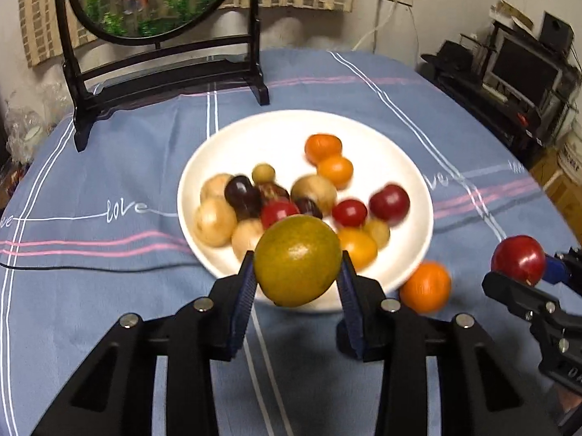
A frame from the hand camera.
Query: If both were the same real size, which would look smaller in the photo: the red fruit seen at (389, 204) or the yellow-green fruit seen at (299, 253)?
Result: The red fruit.
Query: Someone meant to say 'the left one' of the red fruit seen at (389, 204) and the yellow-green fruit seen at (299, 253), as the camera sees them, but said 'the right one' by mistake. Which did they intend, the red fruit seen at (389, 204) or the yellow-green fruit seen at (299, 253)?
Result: The yellow-green fruit.
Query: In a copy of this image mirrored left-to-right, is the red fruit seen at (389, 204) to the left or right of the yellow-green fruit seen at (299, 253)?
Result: Left.
